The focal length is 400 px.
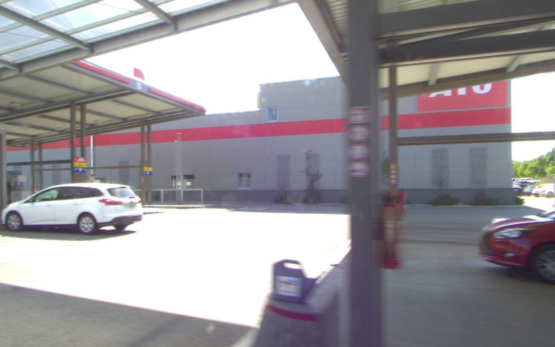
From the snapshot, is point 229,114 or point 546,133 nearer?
point 546,133

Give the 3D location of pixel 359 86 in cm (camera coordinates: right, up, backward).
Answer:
(54, 55, -266)

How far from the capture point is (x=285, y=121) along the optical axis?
3109cm

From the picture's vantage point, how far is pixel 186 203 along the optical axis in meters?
27.8

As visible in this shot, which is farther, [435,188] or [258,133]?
[258,133]

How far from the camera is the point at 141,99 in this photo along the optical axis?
2351cm

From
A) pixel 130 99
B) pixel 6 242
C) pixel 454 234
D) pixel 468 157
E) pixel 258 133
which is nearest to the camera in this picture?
pixel 6 242

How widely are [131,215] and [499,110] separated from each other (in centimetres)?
2451

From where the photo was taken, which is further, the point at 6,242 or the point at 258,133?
the point at 258,133

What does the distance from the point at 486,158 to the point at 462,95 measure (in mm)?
4365

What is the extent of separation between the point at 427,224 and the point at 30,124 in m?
25.6

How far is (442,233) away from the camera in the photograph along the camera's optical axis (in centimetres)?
1332

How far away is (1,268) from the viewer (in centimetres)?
700

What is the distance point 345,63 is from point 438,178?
27.1m

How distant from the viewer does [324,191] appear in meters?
29.8

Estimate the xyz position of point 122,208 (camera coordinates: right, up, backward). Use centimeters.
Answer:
(-462, -102, -1178)

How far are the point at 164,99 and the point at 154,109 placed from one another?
3.75 metres

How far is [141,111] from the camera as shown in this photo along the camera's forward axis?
2605 centimetres

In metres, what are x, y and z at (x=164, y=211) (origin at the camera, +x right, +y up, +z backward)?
(-6.17, -2.02, -21.56)

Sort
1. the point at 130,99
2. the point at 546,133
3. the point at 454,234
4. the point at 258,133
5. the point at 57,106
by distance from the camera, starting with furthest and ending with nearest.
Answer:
the point at 258,133
the point at 130,99
the point at 57,106
the point at 454,234
the point at 546,133

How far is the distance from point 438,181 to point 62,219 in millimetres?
23569

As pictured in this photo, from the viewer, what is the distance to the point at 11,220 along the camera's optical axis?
40.1ft

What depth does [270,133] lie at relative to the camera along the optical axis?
103 ft
